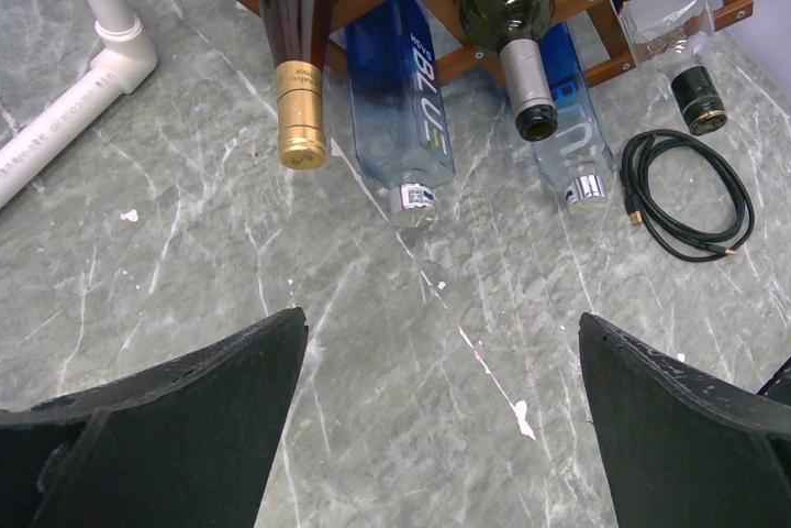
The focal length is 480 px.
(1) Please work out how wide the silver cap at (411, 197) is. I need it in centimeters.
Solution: 3.2 cm
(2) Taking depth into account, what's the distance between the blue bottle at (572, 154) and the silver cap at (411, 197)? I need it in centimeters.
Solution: 14.7 cm
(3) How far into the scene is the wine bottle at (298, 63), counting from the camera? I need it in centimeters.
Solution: 29.9 cm
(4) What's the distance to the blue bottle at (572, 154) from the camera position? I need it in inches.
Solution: 15.8 in
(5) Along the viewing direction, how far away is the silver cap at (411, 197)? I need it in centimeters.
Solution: 35.2 cm
